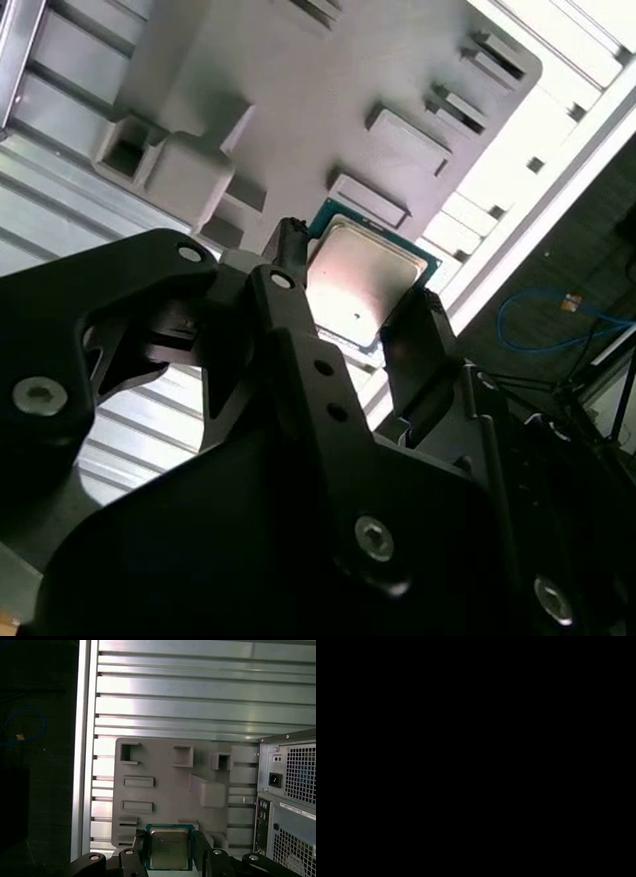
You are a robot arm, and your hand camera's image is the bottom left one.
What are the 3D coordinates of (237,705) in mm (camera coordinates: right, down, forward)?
(152, -106, 371)

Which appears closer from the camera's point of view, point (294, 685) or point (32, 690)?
point (294, 685)

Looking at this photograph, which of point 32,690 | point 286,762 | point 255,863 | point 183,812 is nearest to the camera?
point 255,863

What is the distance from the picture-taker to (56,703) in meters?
1.21

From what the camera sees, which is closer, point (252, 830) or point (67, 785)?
point (252, 830)

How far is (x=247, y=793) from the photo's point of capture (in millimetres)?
375

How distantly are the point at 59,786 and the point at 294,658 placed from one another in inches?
50.26

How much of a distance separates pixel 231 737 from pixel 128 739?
195 millimetres

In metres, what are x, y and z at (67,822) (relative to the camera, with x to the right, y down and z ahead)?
(-0.571, 0.393, 1.226)

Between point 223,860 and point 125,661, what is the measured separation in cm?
37.7

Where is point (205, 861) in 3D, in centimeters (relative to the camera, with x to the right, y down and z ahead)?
(2.7, 5.7, 11.1)

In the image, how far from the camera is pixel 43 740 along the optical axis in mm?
1219

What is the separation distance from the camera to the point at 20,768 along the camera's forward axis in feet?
4.00

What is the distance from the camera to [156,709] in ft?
1.22

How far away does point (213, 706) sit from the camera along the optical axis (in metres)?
0.37

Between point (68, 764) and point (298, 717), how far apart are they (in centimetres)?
119.5

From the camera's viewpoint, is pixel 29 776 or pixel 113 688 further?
pixel 29 776

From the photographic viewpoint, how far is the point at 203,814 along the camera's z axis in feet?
1.21

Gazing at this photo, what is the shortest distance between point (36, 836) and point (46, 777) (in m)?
0.39

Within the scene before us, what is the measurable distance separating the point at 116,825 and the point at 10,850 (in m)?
1.30

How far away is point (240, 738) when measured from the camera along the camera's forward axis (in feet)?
1.22

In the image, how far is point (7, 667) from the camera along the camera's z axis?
120.4 cm

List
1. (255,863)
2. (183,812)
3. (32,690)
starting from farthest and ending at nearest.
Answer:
(32,690) > (183,812) > (255,863)
